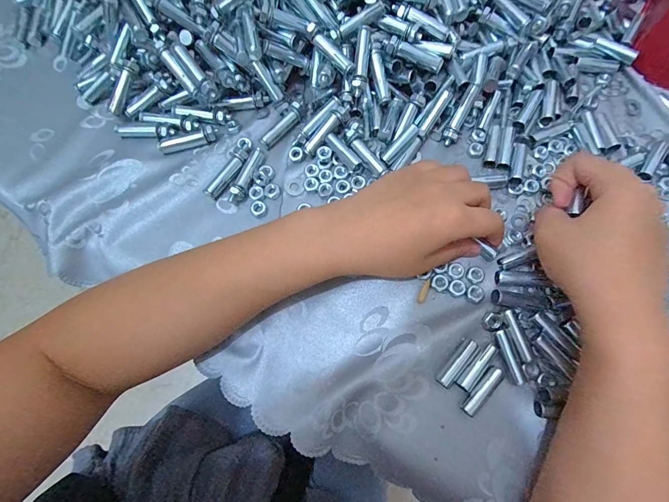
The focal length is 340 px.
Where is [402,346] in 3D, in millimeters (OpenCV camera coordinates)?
(51, 71, 249)

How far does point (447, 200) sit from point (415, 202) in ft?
0.067

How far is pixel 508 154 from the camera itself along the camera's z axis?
295 millimetres

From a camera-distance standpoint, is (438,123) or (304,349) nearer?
(304,349)

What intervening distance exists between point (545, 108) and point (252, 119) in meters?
0.270

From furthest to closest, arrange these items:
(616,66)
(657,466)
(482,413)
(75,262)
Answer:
(616,66)
(75,262)
(482,413)
(657,466)

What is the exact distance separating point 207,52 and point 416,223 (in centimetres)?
24.8

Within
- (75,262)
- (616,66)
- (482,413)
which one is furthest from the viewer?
(616,66)

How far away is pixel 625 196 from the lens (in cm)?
19.8

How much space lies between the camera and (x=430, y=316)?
26.0cm

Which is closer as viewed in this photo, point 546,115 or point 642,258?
point 642,258

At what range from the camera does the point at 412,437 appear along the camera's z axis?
238mm

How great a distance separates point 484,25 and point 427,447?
373 millimetres

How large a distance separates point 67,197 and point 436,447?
361 millimetres

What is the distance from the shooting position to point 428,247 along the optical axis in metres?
0.222

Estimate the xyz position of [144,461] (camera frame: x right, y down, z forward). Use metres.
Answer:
(-0.206, 0.227, 0.364)

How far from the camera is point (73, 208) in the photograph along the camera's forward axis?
0.289 m

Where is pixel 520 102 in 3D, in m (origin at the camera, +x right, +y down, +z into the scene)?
(0.174, -0.139, 0.313)

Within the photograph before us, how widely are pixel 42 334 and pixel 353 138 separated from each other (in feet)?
0.878

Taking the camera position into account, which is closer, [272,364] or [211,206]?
[272,364]

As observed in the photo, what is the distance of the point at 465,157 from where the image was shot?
305 millimetres

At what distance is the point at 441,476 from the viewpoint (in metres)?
0.232

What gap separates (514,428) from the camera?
24.0cm
